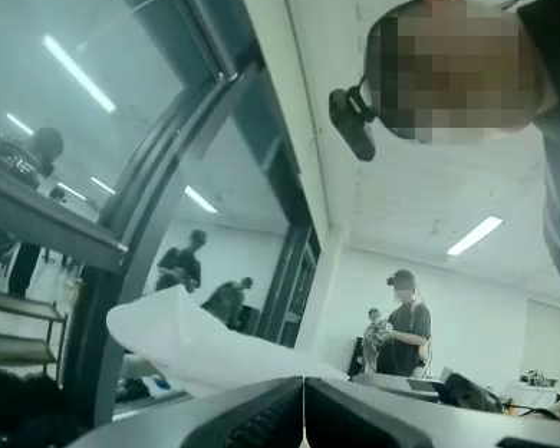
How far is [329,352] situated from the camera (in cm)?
315.6

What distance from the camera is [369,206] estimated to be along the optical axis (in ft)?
10.03

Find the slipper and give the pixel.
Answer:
[181, 338]

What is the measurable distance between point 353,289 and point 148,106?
3.81 m

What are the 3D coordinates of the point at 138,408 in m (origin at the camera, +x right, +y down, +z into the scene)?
(-0.650, 0.755, 0.641)

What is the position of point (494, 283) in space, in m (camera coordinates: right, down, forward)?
(4.162, 0.923, 2.964)

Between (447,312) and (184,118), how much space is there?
173.19 inches

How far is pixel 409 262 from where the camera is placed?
3645 mm

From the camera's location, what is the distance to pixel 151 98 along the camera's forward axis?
0.64m

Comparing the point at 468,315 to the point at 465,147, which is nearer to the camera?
the point at 465,147

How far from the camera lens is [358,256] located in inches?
156.34

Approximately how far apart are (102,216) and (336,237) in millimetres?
3136

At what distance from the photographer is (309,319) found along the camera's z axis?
281.3 cm

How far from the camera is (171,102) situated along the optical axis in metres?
0.72

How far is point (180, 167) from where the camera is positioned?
68.4cm

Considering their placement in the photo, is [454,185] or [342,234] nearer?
[454,185]

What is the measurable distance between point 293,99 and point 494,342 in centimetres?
480.7

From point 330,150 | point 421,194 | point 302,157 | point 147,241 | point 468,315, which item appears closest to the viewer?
point 147,241
